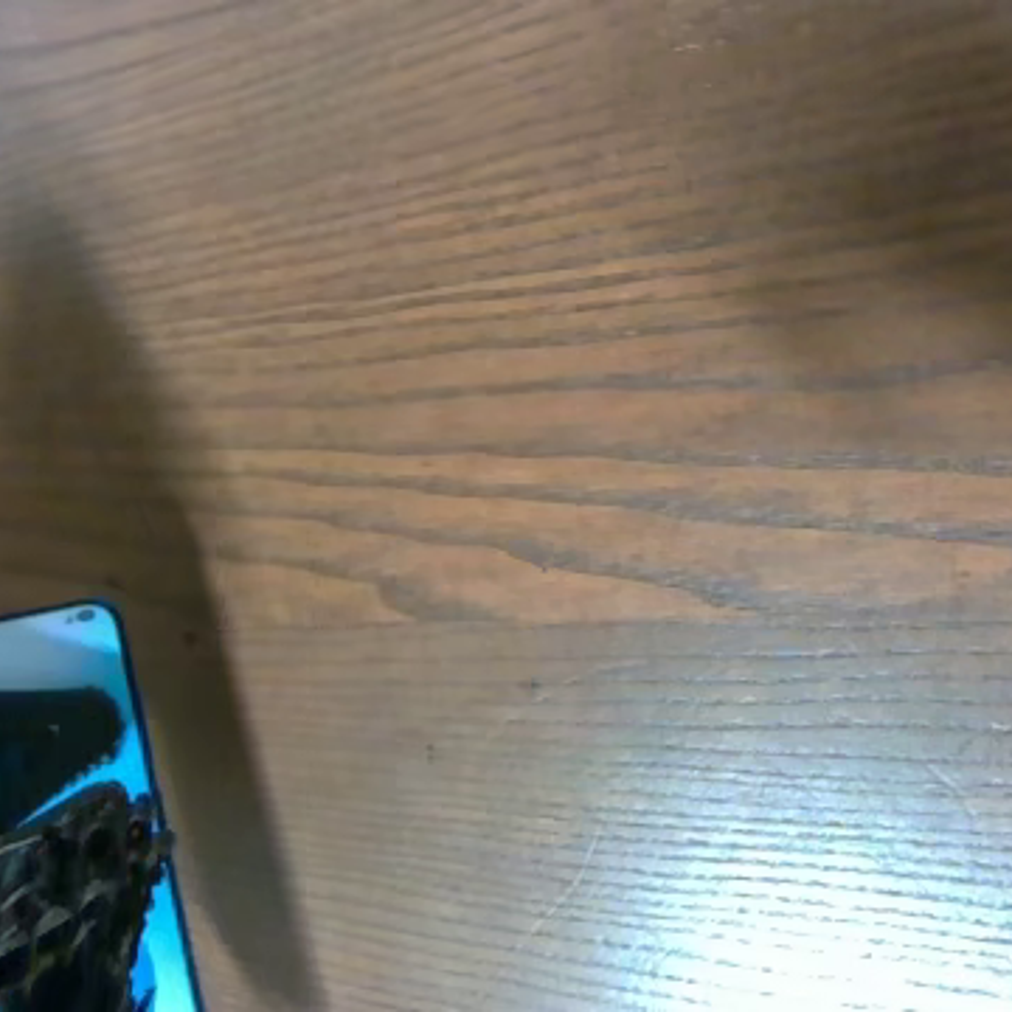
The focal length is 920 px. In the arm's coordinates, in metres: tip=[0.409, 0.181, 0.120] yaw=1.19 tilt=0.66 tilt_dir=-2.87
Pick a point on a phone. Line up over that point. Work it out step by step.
Phone: pixel (54, 647)
Going straight down, the gripper lands at: (807, 693)
Offset right in the picture ≈ -0.195 m
Offset up in the picture ≈ 0.006 m
Picture right, in the arm's axes = (cos(yaw), sin(yaw)) = (cos(1.19), sin(1.19)) = (0.372, 0.928)
Picture up, in the arm's axes = (-sin(yaw), cos(yaw)) = (-0.928, 0.372)
Move = offset right × picture right + offset up × picture up = -0.195 × (0.372, 0.928) + 0.006 × (-0.928, 0.372) = (-0.078, -0.179) m
Goal = tip + move = (0.409, 0.181) + (-0.078, -0.179) = (0.331, 0.002) m
Length of the move = √((-0.078)² + (-0.179)²) = 0.195 m
Lined up before the move (within 0.02 m)? 0.195 ≥ 0.02, so no
